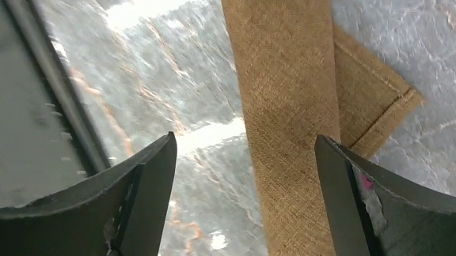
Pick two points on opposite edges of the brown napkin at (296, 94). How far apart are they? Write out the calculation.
True size ≈ 9.9 cm
Edge pixels: (243, 105), (397, 76)
Size in the image = sqrt((397 - 243)^2 + (105 - 76)^2) = 157 px
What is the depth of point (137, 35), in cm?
20.5
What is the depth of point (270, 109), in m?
0.18
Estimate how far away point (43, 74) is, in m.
0.22
